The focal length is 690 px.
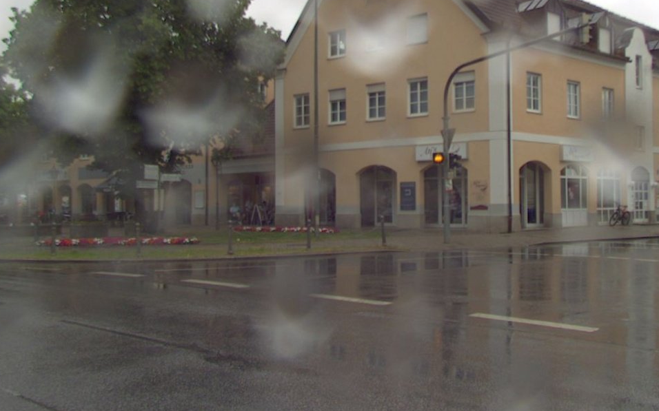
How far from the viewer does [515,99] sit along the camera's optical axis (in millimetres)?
27609

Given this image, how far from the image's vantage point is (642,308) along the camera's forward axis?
34.3 meters

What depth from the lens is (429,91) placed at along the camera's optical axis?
1150 inches

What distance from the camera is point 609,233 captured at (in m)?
28.9

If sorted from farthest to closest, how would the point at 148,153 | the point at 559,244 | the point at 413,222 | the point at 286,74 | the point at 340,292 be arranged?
the point at 286,74
the point at 340,292
the point at 413,222
the point at 148,153
the point at 559,244

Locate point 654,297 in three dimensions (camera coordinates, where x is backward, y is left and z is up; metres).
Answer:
(-34.73, -16.60, -4.58)

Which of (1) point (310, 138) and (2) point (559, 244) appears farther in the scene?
(1) point (310, 138)

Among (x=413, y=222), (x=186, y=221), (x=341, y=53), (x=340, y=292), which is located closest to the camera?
(x=413, y=222)

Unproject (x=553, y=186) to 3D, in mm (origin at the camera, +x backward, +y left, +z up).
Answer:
(-29294, -9645, 818)

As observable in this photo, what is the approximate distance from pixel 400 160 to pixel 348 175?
2991 mm

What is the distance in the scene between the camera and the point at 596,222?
103ft

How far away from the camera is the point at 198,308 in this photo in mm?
38665

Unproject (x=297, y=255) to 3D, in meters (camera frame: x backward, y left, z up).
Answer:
(-20.23, 0.92, -1.40)

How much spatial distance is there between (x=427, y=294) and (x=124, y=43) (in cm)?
1559

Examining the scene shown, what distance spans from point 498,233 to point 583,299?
22.1ft

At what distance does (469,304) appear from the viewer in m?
27.9

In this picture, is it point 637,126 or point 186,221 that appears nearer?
point 637,126

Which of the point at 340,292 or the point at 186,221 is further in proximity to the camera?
the point at 186,221

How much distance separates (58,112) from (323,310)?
14791 mm

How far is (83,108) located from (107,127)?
1120 mm

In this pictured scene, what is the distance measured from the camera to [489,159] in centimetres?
2755

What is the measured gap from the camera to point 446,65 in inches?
1132

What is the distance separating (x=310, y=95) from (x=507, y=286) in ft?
43.3
